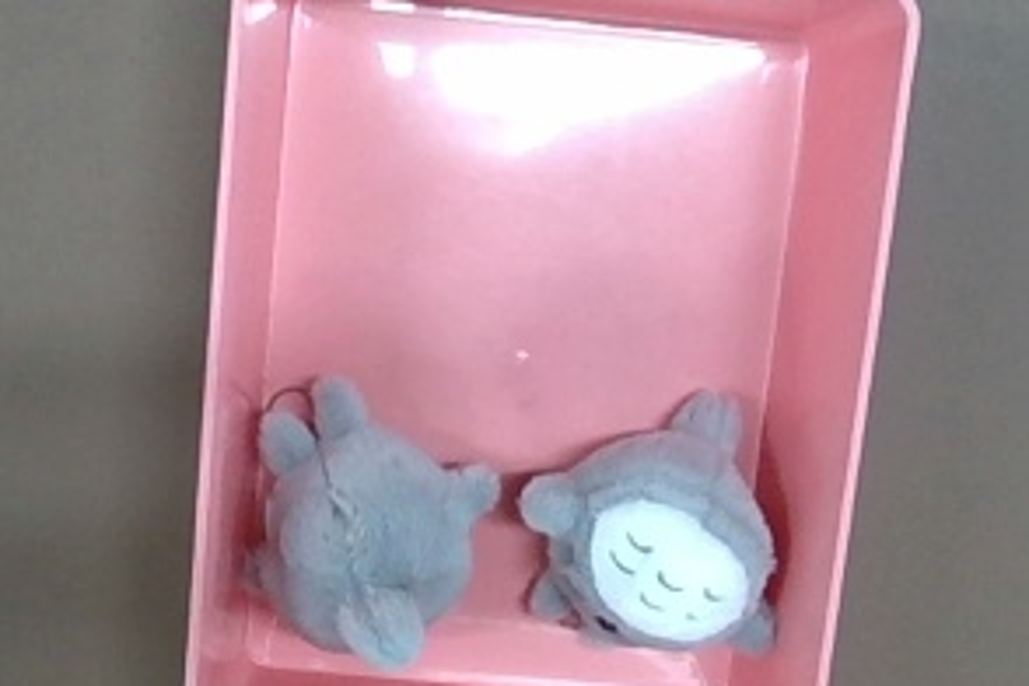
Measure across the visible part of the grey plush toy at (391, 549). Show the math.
Physical size ≈ 9.0 cm
Opposite edges: (273, 477), (460, 592)
Size in pixels = sqrt((460 - 273)^2 + (592 - 477)^2) = 220 px
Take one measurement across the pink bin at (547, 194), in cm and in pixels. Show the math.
Physical size ≈ 24.3 cm
Opposite edges: (207, 355), (863, 408)
Size in pixels = sqrt((863 - 207)^2 + (408 - 355)^2) = 658 px
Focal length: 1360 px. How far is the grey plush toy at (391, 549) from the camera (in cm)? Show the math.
Distance = focal length * physical size / size in pixels = 1360 * 9.0 / 220 = 55.6 cm
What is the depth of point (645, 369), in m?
0.588
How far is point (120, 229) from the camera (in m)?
0.580
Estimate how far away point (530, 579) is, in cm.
60.4
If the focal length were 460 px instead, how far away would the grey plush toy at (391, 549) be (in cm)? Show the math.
Distance = focal length * physical size / size in pixels = 460 * 9.0 / 220 = 18.8 cm
